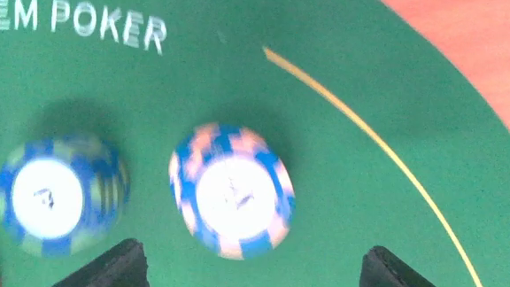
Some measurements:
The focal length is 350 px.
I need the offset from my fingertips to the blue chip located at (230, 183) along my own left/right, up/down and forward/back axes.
left: 0.009 meters, up: 0.007 meters, forward: 0.029 meters
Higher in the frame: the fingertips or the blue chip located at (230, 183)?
the blue chip located at (230, 183)
